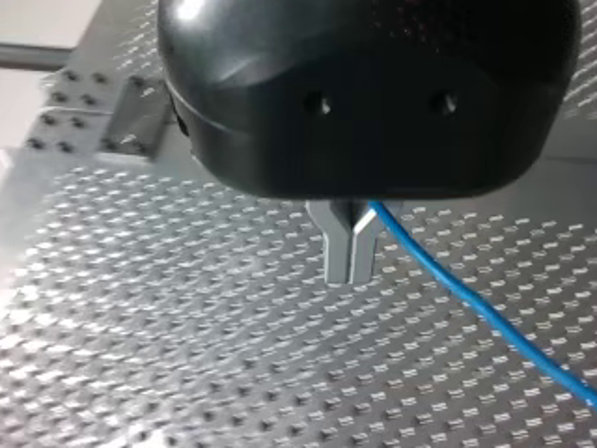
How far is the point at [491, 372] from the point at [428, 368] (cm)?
Around 4.3 cm

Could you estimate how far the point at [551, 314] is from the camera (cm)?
Around 40.3 cm

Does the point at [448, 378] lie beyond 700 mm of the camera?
No

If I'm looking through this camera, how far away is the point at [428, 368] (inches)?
Around 15.2 in

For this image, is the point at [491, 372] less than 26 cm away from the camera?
No

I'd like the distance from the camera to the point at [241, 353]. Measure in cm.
Around 40.3 cm

